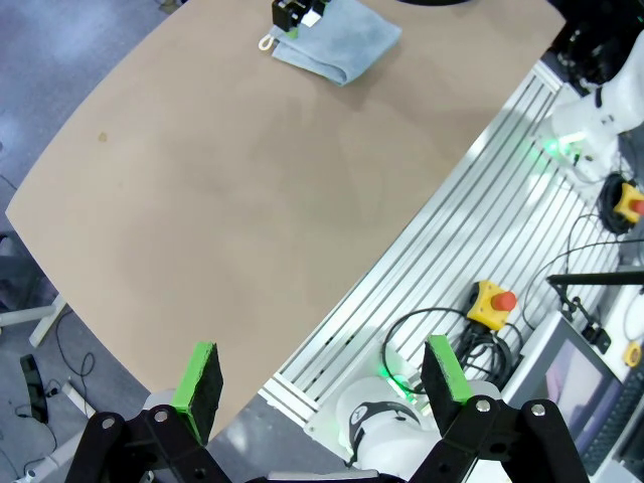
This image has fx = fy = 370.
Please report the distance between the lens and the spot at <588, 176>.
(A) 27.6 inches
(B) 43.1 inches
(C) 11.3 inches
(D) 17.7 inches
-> A
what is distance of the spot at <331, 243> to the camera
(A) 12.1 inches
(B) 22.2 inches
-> B
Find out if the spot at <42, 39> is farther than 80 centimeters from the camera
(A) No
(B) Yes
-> B
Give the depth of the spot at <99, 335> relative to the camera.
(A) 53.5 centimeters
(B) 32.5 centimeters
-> A
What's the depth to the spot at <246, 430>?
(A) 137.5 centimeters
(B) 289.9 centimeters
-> A
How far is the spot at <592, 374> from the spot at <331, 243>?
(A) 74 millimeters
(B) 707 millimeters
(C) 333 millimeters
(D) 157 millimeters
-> B
